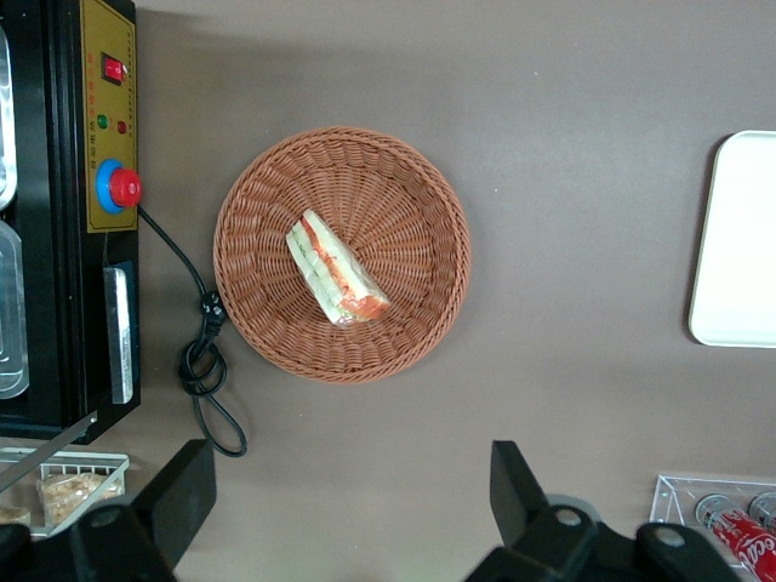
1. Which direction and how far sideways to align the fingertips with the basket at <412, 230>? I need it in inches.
Estimate: 1.6 in right.
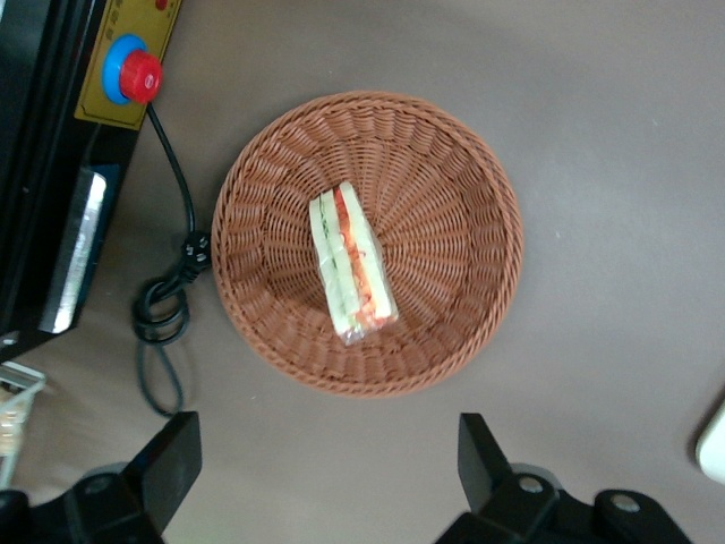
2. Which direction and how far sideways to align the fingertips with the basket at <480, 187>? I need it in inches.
Estimate: 4.8 in right.
